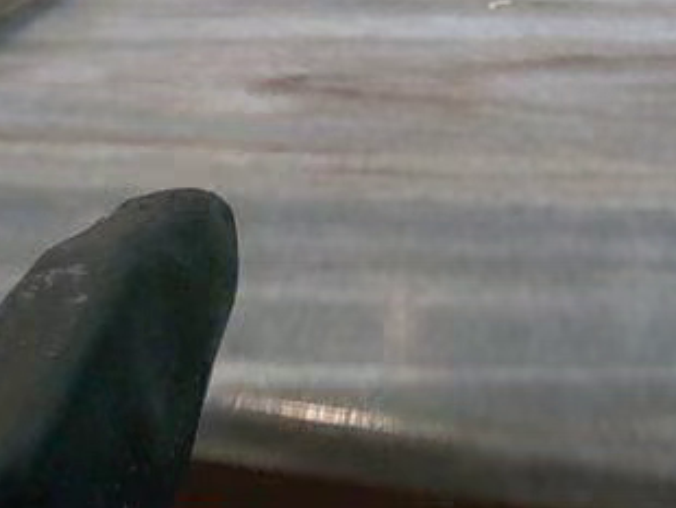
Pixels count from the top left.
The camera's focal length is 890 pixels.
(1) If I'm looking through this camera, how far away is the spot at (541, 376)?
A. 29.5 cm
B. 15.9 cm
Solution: B
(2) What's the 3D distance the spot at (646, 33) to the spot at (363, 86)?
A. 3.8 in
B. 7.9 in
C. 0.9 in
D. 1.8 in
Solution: A
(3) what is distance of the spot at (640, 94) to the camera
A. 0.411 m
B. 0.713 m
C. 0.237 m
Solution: C
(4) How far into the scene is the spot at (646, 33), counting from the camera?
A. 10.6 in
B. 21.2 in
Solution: A
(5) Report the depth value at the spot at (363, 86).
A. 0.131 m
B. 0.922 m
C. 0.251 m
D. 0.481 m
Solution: C
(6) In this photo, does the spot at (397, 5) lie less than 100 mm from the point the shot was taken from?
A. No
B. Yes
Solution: A
